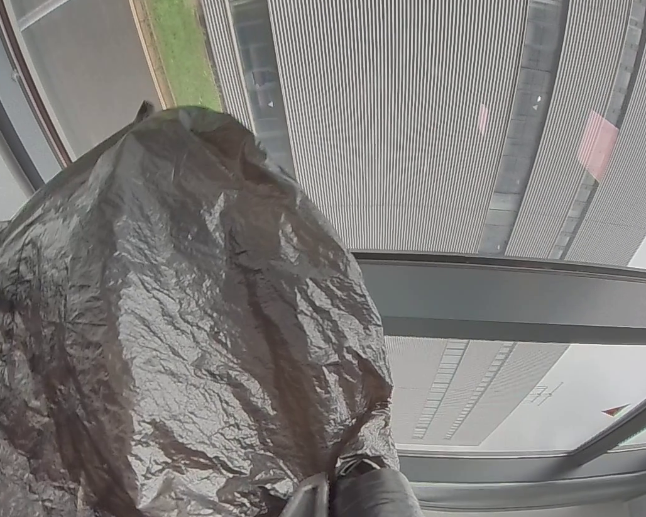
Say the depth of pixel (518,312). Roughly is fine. 22 inches.
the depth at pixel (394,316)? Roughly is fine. 22 inches.
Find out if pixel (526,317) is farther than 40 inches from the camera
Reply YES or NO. NO.
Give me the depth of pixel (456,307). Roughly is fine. 22 inches.
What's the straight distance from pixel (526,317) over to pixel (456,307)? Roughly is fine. 6 inches.
